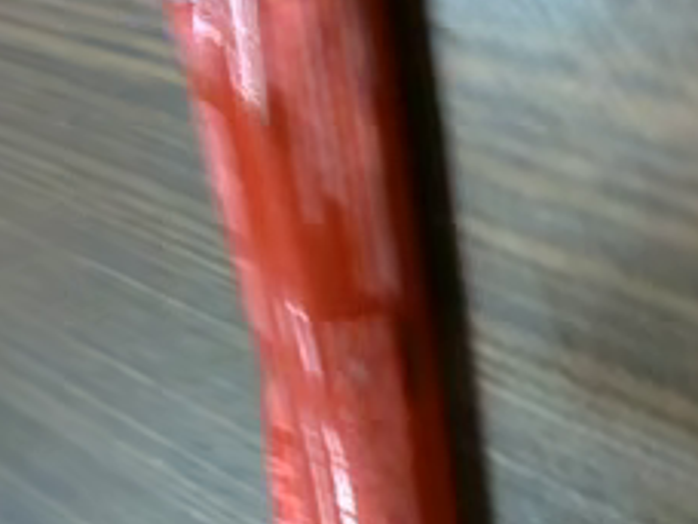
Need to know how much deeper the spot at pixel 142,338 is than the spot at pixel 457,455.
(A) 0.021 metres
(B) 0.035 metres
(B) 0.035 metres
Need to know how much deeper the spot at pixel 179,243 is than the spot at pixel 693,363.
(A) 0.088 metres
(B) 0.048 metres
(B) 0.048 metres
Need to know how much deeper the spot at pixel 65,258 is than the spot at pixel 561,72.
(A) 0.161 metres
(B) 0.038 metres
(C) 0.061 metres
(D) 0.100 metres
(C) 0.061 metres
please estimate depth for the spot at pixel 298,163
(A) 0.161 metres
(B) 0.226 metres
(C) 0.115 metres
(C) 0.115 metres
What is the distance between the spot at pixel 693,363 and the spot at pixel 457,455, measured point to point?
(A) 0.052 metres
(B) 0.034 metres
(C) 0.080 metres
(B) 0.034 metres
